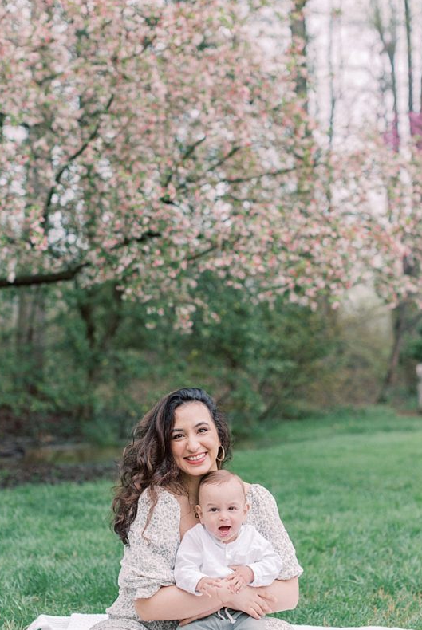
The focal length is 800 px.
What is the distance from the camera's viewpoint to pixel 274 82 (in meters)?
5.55

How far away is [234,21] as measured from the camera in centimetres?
535

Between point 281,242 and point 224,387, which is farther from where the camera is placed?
point 224,387

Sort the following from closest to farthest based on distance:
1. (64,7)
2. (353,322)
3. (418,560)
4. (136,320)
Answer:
(418,560)
(64,7)
(136,320)
(353,322)

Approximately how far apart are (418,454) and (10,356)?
14.0ft

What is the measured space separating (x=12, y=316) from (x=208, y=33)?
4552mm

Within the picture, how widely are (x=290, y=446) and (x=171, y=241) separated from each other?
387 cm

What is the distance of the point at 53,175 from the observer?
5370mm

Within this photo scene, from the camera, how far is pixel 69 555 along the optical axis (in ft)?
14.1

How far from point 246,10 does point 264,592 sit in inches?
186

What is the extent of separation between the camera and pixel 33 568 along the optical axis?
3.97 meters

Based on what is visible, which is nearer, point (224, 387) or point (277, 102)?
point (277, 102)

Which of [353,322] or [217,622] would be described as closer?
[217,622]

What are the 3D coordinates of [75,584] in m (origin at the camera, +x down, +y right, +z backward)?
(1.26, -0.63, -3.73)

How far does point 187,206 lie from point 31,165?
3.61 feet

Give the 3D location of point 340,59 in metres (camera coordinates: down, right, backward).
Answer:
(-5.05, 2.55, -15.94)

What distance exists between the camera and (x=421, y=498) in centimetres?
585

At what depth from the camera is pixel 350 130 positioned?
238 inches

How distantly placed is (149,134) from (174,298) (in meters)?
1.76

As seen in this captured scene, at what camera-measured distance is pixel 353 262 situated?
5.76m

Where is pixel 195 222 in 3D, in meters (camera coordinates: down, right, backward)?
(-0.64, -0.11, -5.55)

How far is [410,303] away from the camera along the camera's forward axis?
12.8 m

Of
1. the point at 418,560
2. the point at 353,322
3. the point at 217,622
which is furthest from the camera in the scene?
the point at 353,322
